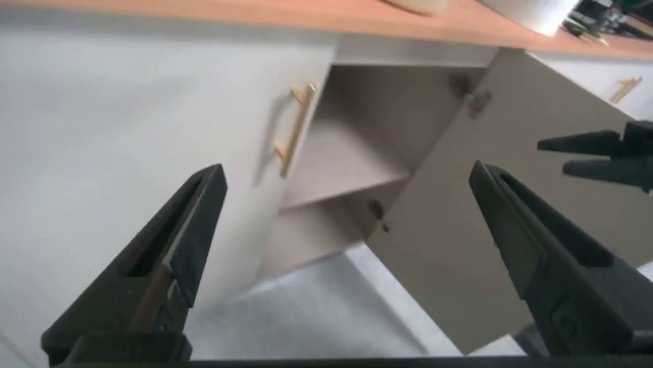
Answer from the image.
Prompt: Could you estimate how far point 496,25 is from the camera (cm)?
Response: Somewhere near 54.8 cm.

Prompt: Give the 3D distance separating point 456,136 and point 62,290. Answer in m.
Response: It's about 0.799 m.

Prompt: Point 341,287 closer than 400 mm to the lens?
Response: No.

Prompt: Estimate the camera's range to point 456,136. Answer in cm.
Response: 73.6 cm.

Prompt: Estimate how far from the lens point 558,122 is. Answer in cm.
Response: Point 558,122 sits about 57.6 cm away.

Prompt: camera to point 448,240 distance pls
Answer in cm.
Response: Around 83.5 cm.

